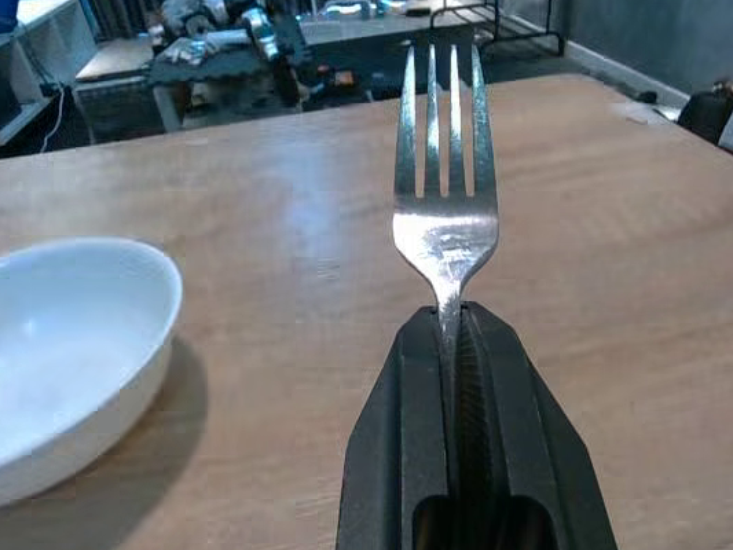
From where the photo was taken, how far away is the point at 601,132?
444 millimetres

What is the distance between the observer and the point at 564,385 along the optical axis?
0.237 metres

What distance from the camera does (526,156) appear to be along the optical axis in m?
0.423

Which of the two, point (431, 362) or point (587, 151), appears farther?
point (587, 151)

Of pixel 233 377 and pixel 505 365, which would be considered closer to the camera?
pixel 505 365

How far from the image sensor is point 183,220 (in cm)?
39.7

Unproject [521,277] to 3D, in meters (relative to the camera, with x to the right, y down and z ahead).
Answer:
(0.084, 0.001, 0.299)

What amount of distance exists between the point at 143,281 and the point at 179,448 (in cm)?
9.8

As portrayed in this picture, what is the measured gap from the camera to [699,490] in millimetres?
193

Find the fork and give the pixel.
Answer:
[447, 189]

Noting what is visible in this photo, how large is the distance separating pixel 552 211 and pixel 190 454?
0.253m

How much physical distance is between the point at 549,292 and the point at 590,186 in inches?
4.94

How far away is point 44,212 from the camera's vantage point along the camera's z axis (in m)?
0.437

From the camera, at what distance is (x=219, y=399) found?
0.821 ft

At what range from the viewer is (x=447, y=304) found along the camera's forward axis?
108 millimetres

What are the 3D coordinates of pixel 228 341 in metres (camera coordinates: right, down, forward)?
(-0.068, 0.033, 0.280)

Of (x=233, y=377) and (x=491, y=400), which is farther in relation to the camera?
(x=233, y=377)

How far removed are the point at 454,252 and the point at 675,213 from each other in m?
0.273
